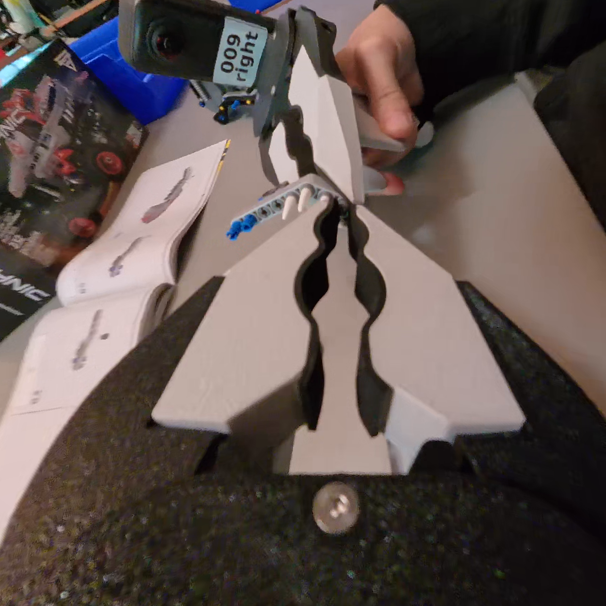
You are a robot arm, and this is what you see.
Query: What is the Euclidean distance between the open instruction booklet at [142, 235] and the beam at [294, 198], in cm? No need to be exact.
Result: 26
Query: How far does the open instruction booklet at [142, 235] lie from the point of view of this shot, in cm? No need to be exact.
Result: 36
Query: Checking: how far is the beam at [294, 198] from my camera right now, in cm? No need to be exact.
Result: 15
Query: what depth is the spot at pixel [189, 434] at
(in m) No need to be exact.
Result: 0.07
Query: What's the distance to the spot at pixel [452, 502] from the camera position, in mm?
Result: 53
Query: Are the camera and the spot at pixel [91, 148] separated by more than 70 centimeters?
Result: No
